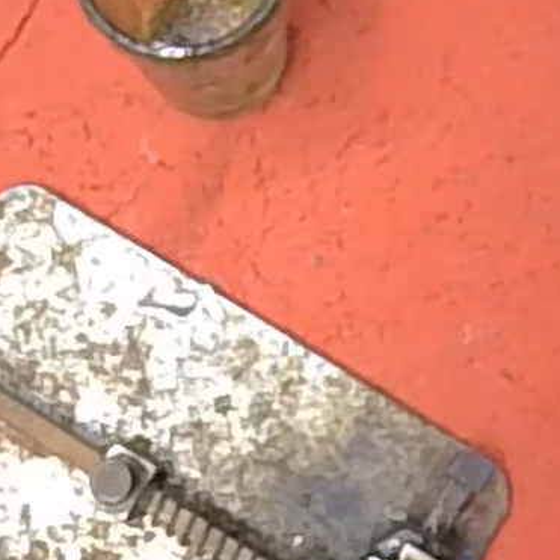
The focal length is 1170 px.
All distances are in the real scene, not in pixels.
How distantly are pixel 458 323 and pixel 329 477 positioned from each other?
0.040 metres

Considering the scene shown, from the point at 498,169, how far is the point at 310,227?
0.040 m

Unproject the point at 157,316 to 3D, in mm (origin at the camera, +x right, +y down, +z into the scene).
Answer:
(-24, 7, 231)

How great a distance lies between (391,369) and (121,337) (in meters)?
0.053

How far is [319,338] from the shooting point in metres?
0.231

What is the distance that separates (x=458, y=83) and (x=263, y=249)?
52mm

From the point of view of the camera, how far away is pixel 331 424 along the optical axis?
22.5cm

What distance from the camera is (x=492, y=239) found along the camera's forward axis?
0.232 metres

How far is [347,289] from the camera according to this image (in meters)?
0.233

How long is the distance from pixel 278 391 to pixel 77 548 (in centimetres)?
4.8

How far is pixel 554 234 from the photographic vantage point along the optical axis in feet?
0.760

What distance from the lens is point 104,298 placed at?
0.232 metres

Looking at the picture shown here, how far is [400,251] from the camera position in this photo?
233 mm

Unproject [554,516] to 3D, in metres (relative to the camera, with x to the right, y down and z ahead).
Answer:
(0.053, 0.046, 0.223)

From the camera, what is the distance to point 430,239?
0.233 meters

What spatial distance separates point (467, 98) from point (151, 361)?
0.272 feet

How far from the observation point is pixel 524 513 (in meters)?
0.223

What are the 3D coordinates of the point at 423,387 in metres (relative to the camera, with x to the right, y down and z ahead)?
(0.028, 0.021, 0.229)
